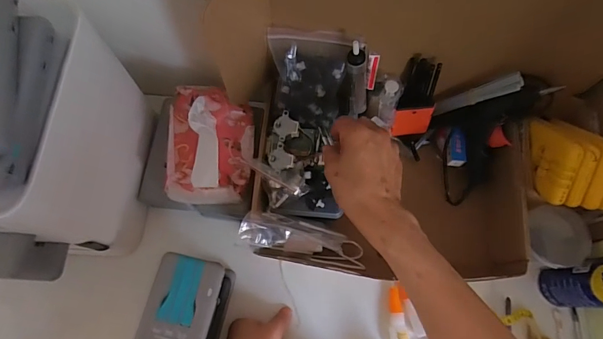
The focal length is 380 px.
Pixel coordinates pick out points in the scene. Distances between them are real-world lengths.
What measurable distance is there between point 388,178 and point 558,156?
0.667ft

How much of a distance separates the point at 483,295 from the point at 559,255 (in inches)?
4.09

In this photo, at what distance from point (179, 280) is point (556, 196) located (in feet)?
1.329

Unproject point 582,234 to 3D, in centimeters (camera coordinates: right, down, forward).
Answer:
(32.0, 7.4, 43.9)

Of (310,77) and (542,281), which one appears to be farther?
(542,281)

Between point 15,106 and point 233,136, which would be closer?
point 15,106

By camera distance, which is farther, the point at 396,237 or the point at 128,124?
the point at 128,124

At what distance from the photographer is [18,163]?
0.277m

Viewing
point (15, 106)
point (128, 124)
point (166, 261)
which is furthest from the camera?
point (128, 124)

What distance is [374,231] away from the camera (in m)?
0.325

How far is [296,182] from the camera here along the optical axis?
0.442 m

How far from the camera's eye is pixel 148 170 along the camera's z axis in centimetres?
48.4

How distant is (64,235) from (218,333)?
198 mm

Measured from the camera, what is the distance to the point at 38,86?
30.3cm

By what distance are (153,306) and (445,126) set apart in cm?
41.4

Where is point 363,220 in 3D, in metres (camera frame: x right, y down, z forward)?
(0.054, 0.044, 0.330)

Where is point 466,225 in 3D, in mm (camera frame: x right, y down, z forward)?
(216, 74, 505)

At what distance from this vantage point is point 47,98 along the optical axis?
314 millimetres

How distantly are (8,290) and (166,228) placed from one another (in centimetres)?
17.8

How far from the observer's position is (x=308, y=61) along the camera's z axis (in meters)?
0.419

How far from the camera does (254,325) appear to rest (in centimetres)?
43.1

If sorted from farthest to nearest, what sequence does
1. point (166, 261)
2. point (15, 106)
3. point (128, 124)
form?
point (128, 124), point (166, 261), point (15, 106)

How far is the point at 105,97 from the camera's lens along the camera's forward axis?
0.394 metres
